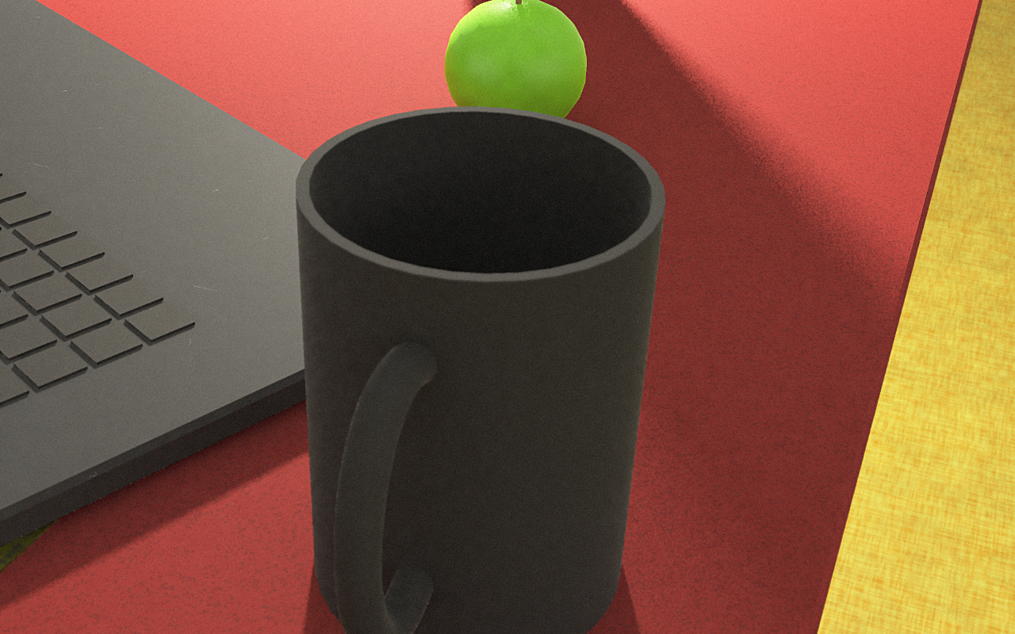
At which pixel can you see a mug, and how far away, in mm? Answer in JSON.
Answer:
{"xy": [480, 363], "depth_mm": 279}

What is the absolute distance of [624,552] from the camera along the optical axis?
1.209 ft

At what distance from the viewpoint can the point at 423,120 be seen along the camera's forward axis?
1.091 ft

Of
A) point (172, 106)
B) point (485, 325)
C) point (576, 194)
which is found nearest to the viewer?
point (485, 325)

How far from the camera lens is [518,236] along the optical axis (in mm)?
353

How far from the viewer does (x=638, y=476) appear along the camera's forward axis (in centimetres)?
39.6

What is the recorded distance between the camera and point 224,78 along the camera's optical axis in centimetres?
62.2

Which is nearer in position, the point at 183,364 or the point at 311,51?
the point at 183,364

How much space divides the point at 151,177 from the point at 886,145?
31.6 cm

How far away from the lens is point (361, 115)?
596 mm

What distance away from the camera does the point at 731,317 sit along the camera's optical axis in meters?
0.470

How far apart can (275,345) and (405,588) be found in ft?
0.439

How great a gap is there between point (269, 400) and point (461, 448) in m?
0.129

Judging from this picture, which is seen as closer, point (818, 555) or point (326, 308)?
point (326, 308)

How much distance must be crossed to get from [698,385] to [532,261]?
10.4cm

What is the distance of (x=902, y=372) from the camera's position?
1516mm

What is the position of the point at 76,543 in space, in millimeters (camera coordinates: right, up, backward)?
(-117, -62, -362)

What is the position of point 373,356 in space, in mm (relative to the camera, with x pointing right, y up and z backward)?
(-29, -8, -285)
